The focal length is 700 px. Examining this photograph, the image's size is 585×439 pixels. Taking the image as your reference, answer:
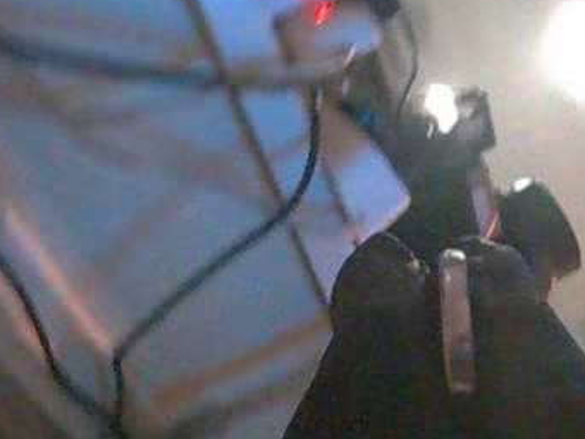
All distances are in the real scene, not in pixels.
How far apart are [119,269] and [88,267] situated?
0.020 metres

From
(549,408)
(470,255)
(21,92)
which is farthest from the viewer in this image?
(21,92)

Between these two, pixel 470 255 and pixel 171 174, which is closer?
pixel 470 255

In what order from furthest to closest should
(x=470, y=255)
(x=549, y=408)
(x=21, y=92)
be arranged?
(x=21, y=92) > (x=470, y=255) > (x=549, y=408)

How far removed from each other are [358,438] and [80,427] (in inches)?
19.02

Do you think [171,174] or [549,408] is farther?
[171,174]

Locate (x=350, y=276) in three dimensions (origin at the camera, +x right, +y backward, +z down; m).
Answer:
(0.007, -0.089, 0.008)

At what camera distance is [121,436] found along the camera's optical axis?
537 millimetres

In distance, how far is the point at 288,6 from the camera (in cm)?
47.0

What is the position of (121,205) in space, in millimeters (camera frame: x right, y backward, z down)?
(-111, -472, -8)

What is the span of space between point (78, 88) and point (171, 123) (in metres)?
0.056

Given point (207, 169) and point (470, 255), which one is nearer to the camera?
point (470, 255)

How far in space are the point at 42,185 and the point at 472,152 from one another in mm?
415

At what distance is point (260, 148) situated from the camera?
1.523 feet

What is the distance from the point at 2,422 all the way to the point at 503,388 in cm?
40.6

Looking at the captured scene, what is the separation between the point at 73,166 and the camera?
1.479 ft

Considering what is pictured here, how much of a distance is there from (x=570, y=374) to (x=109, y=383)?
50.4 cm

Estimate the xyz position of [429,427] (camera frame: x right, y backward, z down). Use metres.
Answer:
(0.013, -0.063, 0.019)

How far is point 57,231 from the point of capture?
0.476 meters

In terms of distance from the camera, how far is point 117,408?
538 millimetres

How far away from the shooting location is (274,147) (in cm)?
46.5

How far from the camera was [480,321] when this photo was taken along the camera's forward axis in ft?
0.250

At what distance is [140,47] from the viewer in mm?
412
